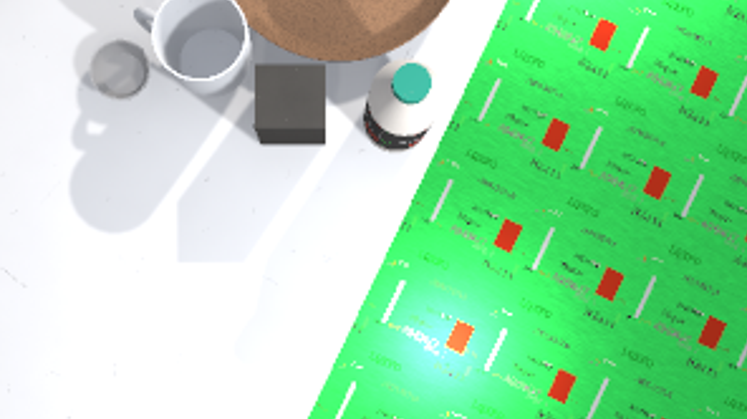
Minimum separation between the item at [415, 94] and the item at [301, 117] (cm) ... 3.6 cm
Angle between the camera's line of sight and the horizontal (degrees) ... 84°
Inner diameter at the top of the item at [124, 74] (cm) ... 5.3 cm
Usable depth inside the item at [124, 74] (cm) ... 1.5 cm
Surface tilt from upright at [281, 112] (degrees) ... 90°
